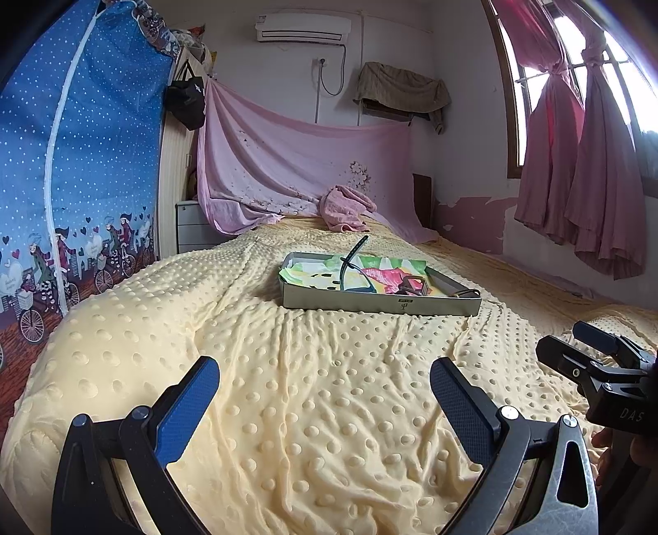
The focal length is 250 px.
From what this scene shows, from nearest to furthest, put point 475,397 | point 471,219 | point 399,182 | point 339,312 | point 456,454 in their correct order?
point 475,397 < point 456,454 < point 339,312 < point 471,219 < point 399,182

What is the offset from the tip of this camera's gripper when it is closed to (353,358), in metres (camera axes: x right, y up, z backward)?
(0.031, -0.044, -0.142)

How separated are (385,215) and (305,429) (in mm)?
1833

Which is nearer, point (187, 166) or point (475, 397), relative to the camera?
point (475, 397)

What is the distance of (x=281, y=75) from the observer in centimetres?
151.0

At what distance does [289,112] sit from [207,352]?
6.604ft

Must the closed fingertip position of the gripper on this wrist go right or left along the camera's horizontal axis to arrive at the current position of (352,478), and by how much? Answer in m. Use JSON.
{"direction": "right", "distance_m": 0.019}

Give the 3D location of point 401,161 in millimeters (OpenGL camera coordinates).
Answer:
(620, 1017, -1814)

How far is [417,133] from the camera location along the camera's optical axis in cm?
176.8

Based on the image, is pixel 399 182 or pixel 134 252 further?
pixel 399 182

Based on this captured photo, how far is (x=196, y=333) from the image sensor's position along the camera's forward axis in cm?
24.4

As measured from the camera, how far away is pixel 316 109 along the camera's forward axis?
1653mm

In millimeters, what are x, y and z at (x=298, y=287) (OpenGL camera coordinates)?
(-37, -1, -350)

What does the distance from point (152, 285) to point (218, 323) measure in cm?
9.9

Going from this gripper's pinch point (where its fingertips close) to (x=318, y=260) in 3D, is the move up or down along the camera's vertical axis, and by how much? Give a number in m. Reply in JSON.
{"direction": "up", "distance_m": 0.097}

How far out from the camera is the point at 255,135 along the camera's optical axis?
157.2 cm

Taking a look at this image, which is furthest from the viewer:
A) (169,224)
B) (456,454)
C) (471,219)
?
(471,219)

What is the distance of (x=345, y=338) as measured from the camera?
0.303 m

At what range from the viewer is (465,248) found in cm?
138.5

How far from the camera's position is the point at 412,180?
184.9 cm

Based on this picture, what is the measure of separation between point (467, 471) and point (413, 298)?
0.876 ft

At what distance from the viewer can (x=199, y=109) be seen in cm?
104.1

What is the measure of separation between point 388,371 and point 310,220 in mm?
1326

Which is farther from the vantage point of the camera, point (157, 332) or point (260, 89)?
point (260, 89)

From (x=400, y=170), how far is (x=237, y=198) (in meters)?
1.273

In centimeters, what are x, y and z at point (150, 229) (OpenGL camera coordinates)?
(-83.0, 27.4, -97.8)

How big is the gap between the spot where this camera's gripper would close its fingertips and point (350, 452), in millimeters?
92
